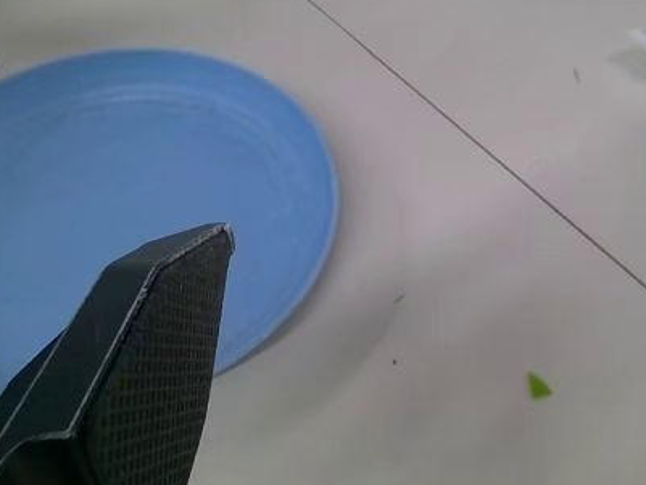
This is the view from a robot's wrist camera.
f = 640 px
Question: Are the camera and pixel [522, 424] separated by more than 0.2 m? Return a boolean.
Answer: True

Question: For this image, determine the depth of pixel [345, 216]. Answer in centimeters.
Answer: Close to 30.6 cm.

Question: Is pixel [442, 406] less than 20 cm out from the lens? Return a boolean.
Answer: False

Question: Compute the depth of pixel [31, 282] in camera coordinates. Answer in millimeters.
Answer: Pixel [31, 282] sits about 271 mm away.

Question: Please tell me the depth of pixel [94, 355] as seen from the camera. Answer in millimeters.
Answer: Somewhere near 66 mm.

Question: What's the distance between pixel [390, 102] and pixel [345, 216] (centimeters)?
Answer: 9.0 cm or so.

